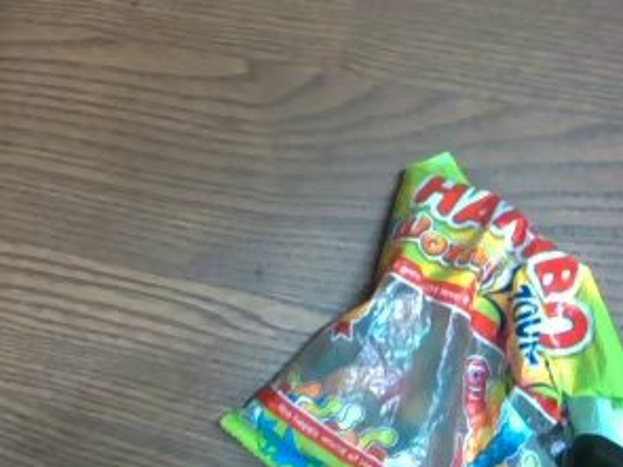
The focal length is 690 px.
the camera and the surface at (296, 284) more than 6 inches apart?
yes

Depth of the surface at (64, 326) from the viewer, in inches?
approximately 12.3 inches

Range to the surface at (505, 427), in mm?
approximately 274 millimetres

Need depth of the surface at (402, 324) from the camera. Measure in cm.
approximately 28.8 centimetres

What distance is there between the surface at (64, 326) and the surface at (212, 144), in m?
approximately 0.116 metres

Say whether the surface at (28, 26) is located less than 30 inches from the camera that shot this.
yes

